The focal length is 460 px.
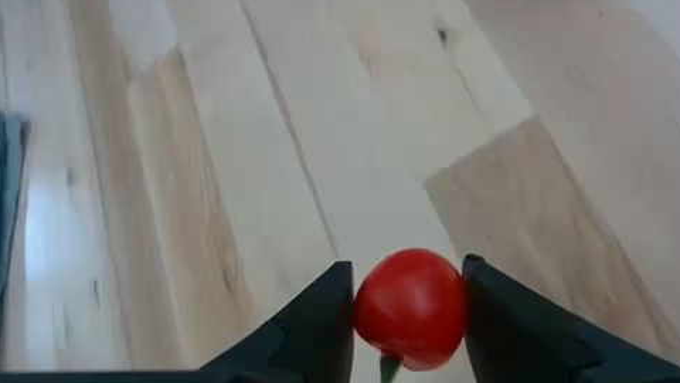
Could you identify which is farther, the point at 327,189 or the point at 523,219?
the point at 327,189

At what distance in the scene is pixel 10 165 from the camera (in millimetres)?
316

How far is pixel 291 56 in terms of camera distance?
220mm

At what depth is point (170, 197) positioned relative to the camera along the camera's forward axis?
238 millimetres

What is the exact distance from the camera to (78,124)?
0.967ft

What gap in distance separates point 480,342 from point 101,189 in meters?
0.24

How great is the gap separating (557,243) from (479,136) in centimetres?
4.7

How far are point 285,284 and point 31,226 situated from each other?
19.9cm

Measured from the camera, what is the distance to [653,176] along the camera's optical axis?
0.14 metres

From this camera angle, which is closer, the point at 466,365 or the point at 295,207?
the point at 466,365

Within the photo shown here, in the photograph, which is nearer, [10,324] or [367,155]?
[367,155]

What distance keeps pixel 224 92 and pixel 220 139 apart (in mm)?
25

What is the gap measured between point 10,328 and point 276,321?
0.28m

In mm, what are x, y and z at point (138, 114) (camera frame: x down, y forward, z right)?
(-44, 267, -115)

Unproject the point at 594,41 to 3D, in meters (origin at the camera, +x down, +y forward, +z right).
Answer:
(-0.051, 0.153, 0.087)

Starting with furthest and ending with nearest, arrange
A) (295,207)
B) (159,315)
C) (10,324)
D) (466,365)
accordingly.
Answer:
(10,324) > (159,315) > (295,207) > (466,365)

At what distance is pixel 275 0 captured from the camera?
234 mm

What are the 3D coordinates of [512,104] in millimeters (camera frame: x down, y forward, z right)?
(-31, 163, 62)

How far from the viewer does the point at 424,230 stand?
6.60 inches

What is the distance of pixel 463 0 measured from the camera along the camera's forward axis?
0.18 meters

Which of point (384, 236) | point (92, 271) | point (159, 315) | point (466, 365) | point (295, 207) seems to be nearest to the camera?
point (466, 365)

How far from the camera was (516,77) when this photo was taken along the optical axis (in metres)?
0.16

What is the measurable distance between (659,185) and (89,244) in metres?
0.27
